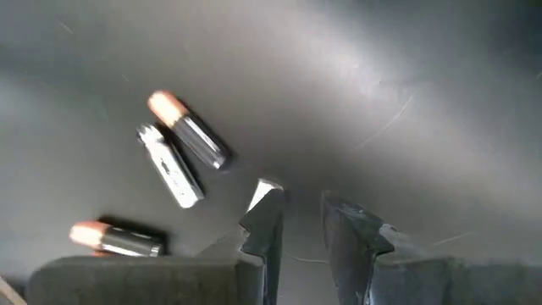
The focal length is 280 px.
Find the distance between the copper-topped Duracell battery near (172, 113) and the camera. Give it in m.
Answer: 0.148 metres
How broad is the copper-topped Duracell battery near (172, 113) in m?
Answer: 0.013 metres
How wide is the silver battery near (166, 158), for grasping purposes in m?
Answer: 0.015 metres
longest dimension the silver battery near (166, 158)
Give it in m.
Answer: 0.052 metres
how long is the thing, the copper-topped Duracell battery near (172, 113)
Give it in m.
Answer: 0.055 metres
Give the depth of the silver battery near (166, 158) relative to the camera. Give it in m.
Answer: 0.151 metres
